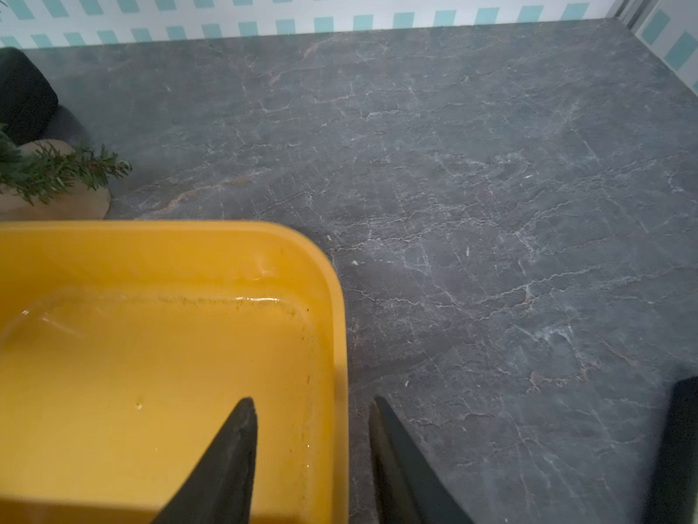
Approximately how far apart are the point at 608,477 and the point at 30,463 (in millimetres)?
315

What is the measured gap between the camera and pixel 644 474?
17.4 cm

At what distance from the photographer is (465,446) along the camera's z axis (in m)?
0.174

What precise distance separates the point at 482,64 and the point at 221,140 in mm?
324

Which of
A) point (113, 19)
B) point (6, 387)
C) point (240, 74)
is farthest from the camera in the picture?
point (113, 19)

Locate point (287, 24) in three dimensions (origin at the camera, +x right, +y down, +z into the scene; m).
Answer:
(-0.098, -0.350, 0.446)

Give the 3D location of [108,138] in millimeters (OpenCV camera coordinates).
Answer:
(-274, -131, 300)

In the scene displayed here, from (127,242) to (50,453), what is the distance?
0.121 m

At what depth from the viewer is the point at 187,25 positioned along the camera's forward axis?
1.430 feet

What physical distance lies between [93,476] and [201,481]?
156mm

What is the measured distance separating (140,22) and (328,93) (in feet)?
1.202

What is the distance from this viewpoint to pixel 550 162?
28.9 centimetres

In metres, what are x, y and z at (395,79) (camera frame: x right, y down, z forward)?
(0.053, -0.204, 0.356)

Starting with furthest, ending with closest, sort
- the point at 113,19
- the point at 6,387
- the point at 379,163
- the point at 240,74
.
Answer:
the point at 113,19, the point at 240,74, the point at 379,163, the point at 6,387

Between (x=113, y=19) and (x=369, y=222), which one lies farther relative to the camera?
(x=113, y=19)

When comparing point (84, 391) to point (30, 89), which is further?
point (30, 89)

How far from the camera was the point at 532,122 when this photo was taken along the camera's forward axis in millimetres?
318

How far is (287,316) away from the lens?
0.650 feet

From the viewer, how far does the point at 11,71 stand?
0.265 meters

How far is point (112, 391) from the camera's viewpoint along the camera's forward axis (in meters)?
0.170

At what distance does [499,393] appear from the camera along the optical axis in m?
0.189

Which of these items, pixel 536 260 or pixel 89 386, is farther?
pixel 536 260

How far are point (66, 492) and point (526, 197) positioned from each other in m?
0.366
